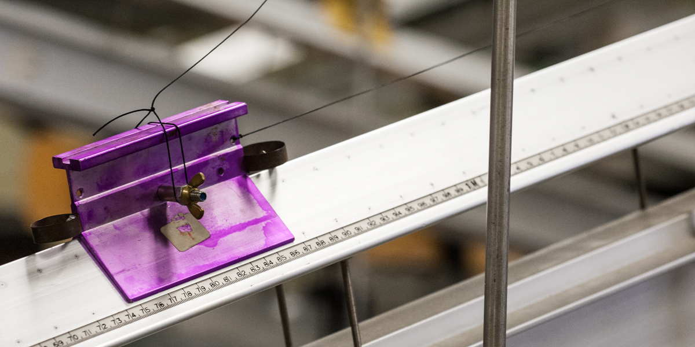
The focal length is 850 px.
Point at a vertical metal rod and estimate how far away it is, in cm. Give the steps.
Location: (639, 180)
Edge pixels: (635, 147), (644, 208)
Apparent size = sqrt((644 - 635)**2 + (208 - 147)**2) = 62 px
True size ~ 5.8 cm
Distance from the camera = focal length * true size / apparent size = 850 * 5.8 / 62 = 79.5 cm
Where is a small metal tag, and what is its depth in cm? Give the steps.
Location: (185, 232)
Edge pixels: (160, 229), (209, 233)
Apparent size = sqrt((209 - 160)**2 + (233 - 229)**2) = 49 px
True size ~ 3.3 cm
Distance from the camera = focal length * true size / apparent size = 850 * 3.3 / 49 = 57.2 cm
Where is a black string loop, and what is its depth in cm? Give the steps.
Location: (181, 148)
Edge pixels: (157, 117), (186, 183)
Apparent size = sqrt((186 - 157)**2 + (183 - 117)**2) = 72 px
True size ~ 4.8 cm
Distance from the camera = focal length * true size / apparent size = 850 * 4.8 / 72 = 56.7 cm
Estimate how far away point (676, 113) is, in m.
0.718
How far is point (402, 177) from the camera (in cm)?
63.8
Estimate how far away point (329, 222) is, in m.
0.607
